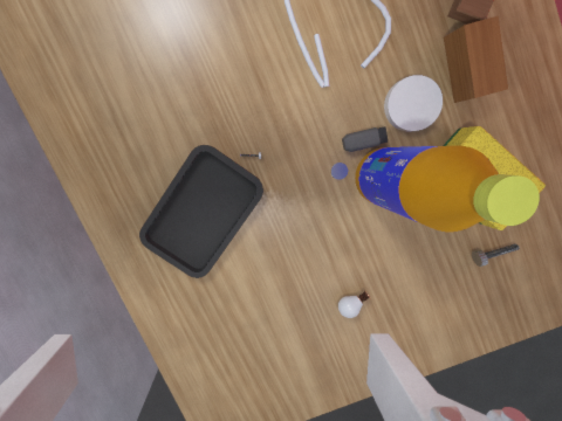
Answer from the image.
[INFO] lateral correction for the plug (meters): 0.139 right
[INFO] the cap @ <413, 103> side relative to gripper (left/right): right
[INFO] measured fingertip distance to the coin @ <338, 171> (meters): 0.317
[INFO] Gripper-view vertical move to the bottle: up
